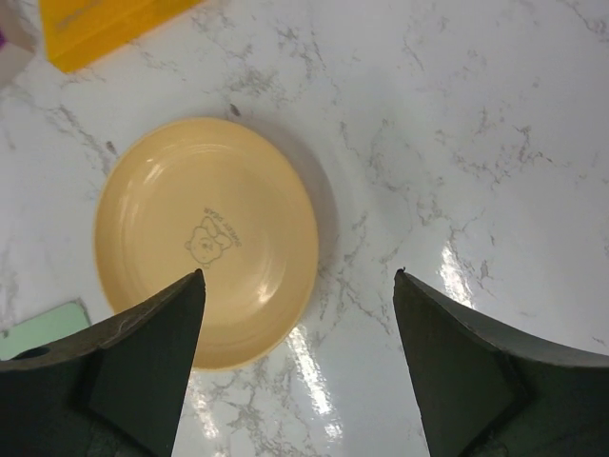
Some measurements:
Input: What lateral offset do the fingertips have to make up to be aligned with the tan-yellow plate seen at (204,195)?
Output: 7.9 cm to the left
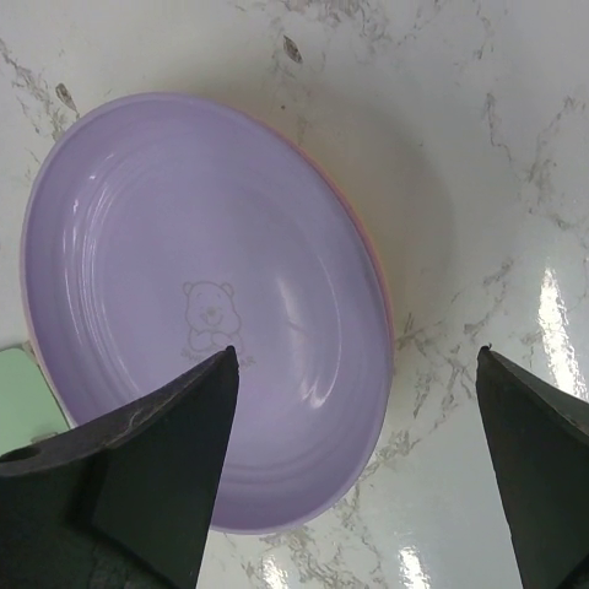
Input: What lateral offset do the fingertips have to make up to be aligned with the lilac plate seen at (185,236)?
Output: 8.7 cm to the left
